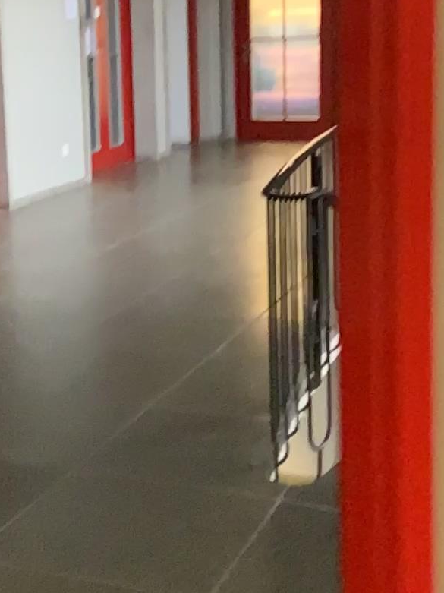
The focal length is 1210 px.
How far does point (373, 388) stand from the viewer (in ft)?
2.03

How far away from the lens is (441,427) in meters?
0.65

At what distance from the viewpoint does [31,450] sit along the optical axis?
4096 millimetres

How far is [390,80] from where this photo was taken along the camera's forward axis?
57 cm

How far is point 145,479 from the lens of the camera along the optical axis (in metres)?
3.84

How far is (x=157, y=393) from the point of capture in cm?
471

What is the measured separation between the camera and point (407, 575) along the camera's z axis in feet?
2.01

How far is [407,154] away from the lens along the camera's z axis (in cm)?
59
